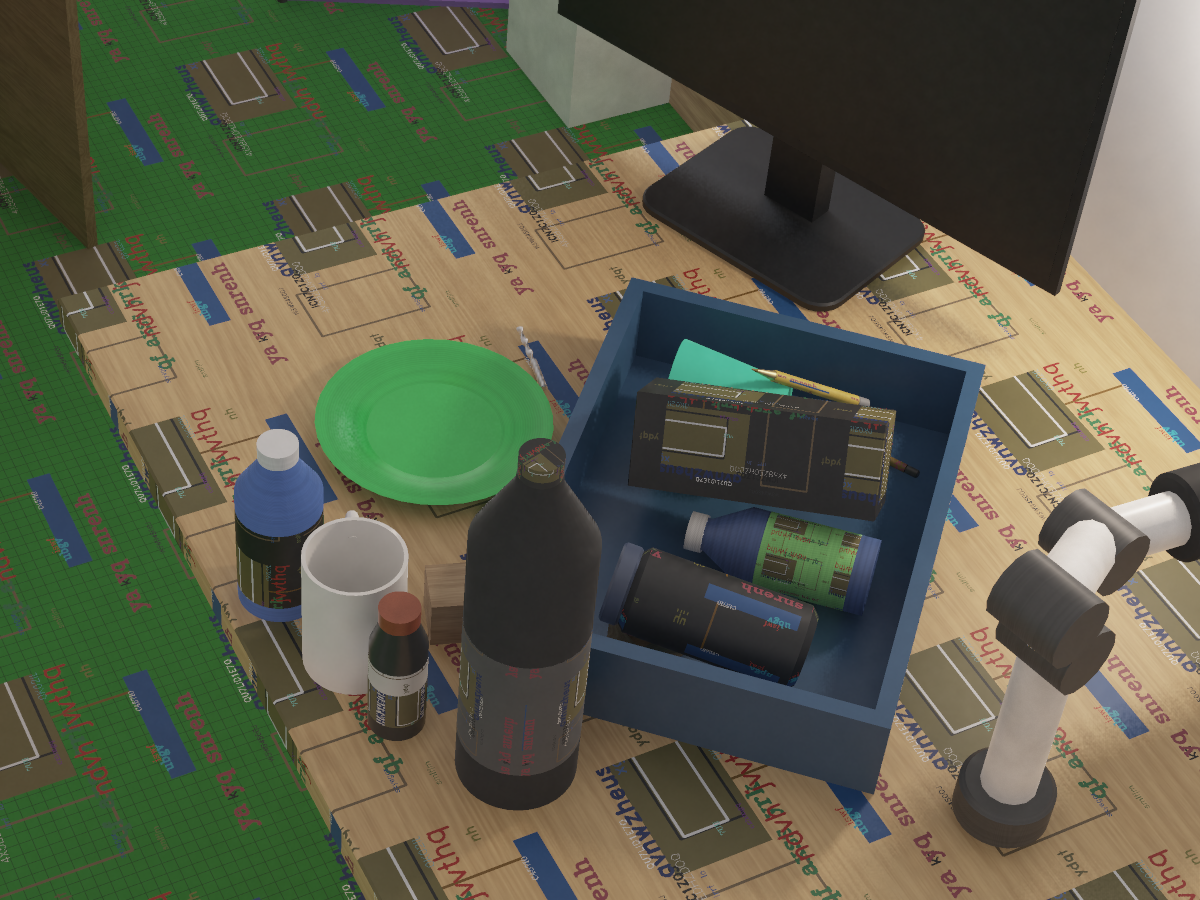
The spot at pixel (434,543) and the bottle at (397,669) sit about 0.7 ft from each other.
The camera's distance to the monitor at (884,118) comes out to 6.7 ft.
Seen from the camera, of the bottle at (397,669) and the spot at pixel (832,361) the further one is the spot at pixel (832,361).
